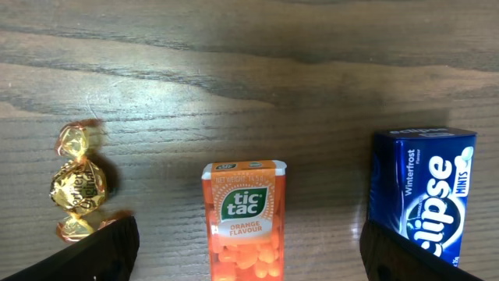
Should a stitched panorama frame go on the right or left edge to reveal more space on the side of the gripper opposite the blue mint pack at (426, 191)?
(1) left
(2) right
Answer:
(1) left
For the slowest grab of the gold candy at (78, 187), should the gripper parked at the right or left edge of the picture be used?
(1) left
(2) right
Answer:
(2) right
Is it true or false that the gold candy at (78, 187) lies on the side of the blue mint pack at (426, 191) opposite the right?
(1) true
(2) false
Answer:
(1) true
